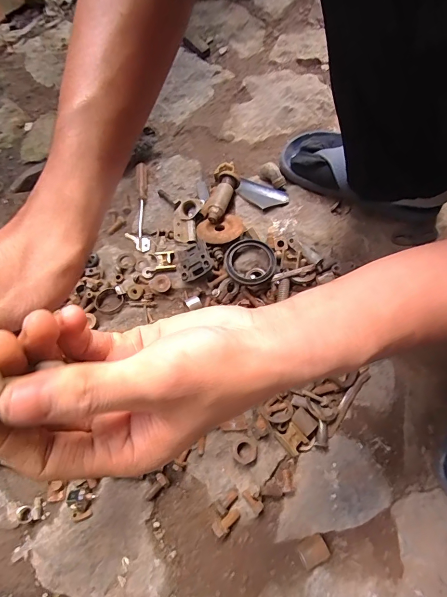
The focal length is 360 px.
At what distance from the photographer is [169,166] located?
60.4 centimetres

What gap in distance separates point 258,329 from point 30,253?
0.130 m

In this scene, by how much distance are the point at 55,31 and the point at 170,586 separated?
0.946m

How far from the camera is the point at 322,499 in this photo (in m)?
0.434

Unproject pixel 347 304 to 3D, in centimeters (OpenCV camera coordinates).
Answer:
(7.3, 0.3, 21.4)

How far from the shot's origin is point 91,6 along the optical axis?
8.14 inches

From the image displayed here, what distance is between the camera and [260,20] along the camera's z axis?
2.368 feet

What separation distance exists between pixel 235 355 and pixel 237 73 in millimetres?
680

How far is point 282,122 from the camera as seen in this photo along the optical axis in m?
0.634

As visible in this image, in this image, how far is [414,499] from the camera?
43.5cm

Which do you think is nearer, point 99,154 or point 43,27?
point 99,154

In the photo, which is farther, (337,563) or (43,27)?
(43,27)

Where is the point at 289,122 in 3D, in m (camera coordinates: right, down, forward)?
(0.115, -0.307, 0.635)

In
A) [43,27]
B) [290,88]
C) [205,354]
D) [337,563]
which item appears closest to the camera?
[205,354]

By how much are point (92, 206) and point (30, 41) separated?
71.5 cm

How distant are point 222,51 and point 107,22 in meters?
0.578

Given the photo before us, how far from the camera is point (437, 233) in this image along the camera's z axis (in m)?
0.556

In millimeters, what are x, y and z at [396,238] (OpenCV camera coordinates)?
(266, -92, 560)

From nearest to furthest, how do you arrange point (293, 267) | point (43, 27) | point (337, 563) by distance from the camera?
point (337, 563) < point (293, 267) < point (43, 27)

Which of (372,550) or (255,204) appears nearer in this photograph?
(372,550)

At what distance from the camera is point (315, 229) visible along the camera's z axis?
556mm

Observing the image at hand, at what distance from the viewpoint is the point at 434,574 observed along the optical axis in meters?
0.408

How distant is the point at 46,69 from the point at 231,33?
0.351m
